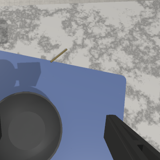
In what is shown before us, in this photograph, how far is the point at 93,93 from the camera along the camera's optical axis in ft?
1.16

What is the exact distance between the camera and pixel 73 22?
409mm

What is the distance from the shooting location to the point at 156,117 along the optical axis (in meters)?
0.36

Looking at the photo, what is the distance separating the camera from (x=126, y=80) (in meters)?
0.38

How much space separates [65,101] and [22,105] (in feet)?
0.28

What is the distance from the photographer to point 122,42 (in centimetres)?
40.8

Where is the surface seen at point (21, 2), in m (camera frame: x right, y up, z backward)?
(-0.534, 0.703, -1.470)

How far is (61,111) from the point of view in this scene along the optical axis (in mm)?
330

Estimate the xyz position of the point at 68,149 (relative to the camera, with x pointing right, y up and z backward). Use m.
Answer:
(-0.021, -0.129, -0.309)

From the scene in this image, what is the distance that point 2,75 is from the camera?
0.34 metres

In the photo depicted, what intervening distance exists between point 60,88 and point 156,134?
20.5 cm

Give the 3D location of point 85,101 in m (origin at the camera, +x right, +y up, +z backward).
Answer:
(0.011, -0.044, -0.345)

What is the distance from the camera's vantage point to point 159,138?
345 millimetres

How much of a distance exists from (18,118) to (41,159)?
0.09m

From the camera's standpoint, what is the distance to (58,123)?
289mm
